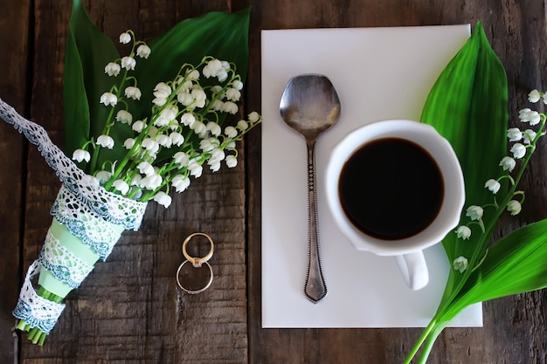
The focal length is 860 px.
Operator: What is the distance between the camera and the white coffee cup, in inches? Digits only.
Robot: 18.0
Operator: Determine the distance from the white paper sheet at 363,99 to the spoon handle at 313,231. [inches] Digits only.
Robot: 3.4
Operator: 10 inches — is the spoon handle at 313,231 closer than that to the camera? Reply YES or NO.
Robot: NO
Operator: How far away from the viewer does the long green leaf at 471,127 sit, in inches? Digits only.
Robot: 19.8
